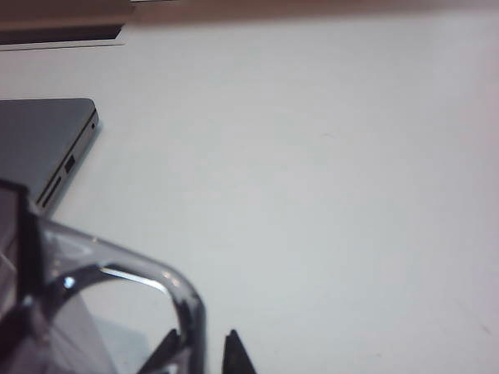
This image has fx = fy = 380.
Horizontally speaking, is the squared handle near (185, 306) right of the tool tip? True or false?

false

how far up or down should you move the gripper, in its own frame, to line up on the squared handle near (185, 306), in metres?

down 0.051 metres

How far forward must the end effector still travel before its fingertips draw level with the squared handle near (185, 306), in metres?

roughly 0.059 metres

